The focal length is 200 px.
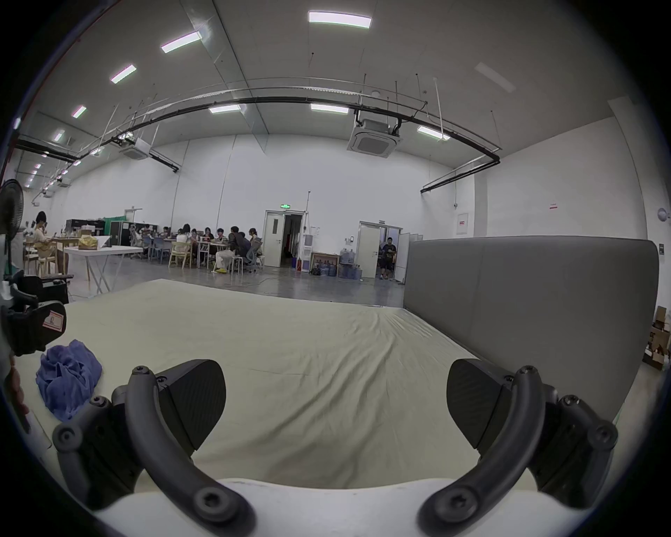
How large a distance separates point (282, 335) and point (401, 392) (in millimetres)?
497

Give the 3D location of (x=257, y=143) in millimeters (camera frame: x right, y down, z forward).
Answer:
(-3094, -4943, 6480)

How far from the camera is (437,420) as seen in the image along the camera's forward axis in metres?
0.34

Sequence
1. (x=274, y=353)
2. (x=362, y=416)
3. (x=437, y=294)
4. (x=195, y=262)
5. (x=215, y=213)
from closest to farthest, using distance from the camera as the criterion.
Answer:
1. (x=362, y=416)
2. (x=274, y=353)
3. (x=437, y=294)
4. (x=195, y=262)
5. (x=215, y=213)

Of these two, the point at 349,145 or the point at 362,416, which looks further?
the point at 349,145

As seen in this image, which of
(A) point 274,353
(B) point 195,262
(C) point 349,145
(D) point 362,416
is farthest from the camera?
(B) point 195,262

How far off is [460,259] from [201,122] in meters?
8.82

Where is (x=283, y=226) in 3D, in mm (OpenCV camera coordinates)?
(-1915, -1588, 7155)

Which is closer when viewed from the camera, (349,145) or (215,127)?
(349,145)

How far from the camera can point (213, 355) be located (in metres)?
0.51

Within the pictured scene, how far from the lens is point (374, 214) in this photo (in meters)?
7.35

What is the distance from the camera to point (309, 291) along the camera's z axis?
411.2 centimetres

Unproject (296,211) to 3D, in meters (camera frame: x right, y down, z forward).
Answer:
(-1.411, -2.115, 7.023)

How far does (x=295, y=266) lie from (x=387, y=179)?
196.74 inches

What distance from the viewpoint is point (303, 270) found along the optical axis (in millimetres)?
7054

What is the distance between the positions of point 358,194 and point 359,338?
7.15m

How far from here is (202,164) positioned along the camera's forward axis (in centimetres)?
625.5

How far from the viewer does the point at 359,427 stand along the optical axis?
1.091ft

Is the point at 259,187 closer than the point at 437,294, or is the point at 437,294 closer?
the point at 437,294

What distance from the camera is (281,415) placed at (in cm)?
34.1

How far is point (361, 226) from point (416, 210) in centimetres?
245.4

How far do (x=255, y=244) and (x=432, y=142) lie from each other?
7019 mm

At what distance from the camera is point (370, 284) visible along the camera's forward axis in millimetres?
6098
